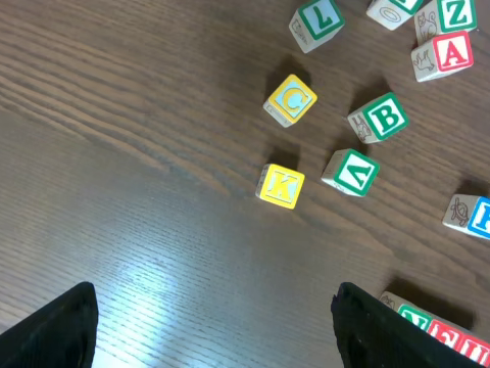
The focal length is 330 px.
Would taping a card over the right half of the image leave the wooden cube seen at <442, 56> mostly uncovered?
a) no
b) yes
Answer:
a
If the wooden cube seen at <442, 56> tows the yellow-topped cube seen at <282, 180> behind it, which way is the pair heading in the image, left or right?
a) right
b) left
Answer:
a
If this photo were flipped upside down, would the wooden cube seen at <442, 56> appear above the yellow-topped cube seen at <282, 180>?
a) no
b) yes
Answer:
a
